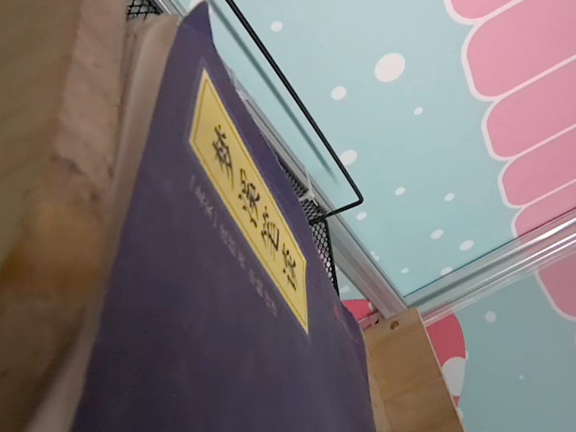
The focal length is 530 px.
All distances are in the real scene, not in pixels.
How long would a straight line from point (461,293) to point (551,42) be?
38.3 cm
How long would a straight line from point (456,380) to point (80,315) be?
74.0 cm
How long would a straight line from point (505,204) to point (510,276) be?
12.4 cm
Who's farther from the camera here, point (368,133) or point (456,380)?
point (456,380)
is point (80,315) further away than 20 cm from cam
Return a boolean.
false
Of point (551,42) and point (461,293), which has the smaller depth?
point (551,42)
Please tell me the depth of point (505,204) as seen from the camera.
68.9 cm
